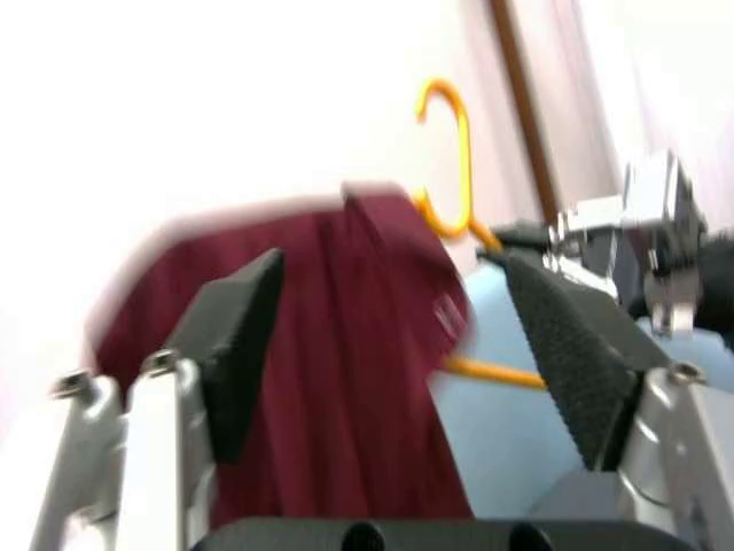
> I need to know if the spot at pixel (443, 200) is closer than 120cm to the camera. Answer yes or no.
Yes.
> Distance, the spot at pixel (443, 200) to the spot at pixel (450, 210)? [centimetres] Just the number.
2.7
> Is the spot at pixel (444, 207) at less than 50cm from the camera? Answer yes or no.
No.
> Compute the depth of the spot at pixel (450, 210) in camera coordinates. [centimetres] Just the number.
85.5
